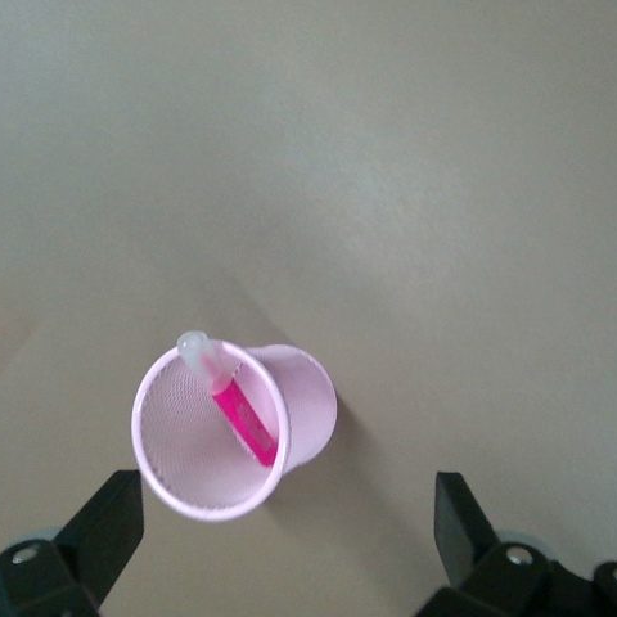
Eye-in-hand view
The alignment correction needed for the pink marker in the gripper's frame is 5.0 centimeters left and 4.0 centimeters up.
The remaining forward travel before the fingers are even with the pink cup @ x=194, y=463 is 11.7 centimeters.
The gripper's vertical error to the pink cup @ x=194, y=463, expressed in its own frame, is 3.3 centimeters down.
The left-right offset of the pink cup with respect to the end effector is 6.1 centimeters left.
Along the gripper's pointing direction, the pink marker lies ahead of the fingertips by 7.7 centimeters.
